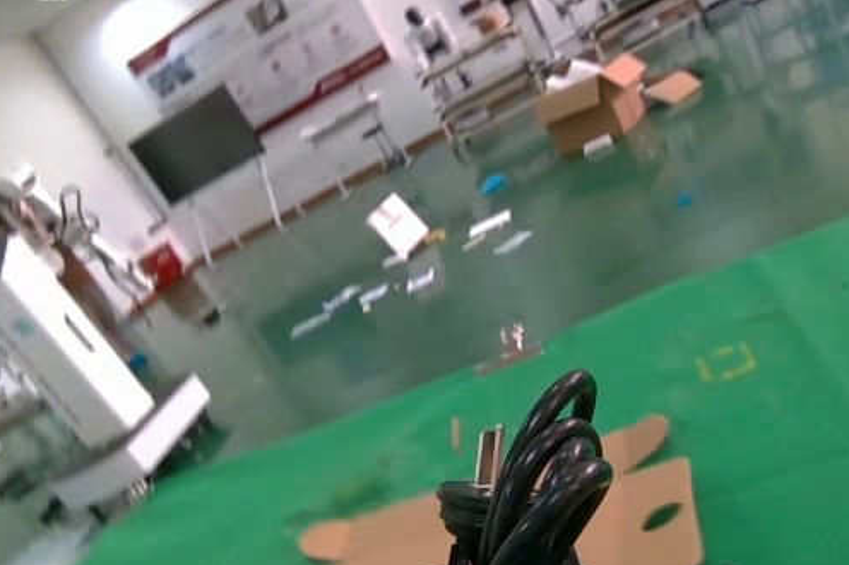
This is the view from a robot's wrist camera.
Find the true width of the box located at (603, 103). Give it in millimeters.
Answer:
About 374 mm.
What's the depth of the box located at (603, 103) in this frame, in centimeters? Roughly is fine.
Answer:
About 397 cm.
